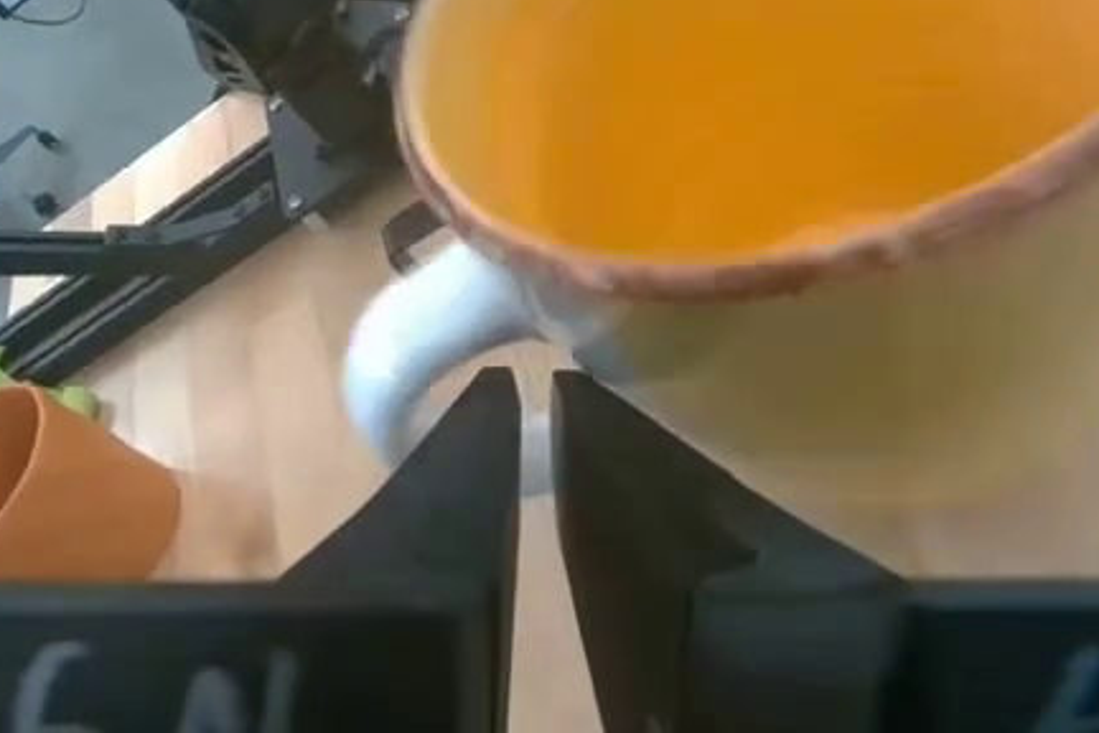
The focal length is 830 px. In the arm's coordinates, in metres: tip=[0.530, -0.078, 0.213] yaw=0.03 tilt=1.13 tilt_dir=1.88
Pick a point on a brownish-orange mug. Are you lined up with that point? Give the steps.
Brownish-orange mug: at (49, 505)
Going straight down, the gripper lands at: (864, 727)
Error right in the picture ≈ -0.309 m
Error up in the picture ≈ 0.104 m
Picture right, in the arm's axes = (cos(yaw), sin(yaw)) = (cos(0.03), sin(0.03)) = (1.000, 0.030)
Picture up, in the arm's axes = (-sin(yaw), cos(yaw)) = (-0.030, 1.000)
Move = error right × picture right + error up × picture up = -0.309 × (1.000, 0.030) + 0.104 × (-0.030, 1.000) = (-0.312, 0.095) m
Goal = tip + move = (0.530, -0.078) + (-0.312, 0.095) = (0.218, 0.017) m
Distance to move = √((-0.312)² + 0.095²) = 0.326 m
Lined up (within 0.02 m)? 0.326 ≥ 0.02, so no
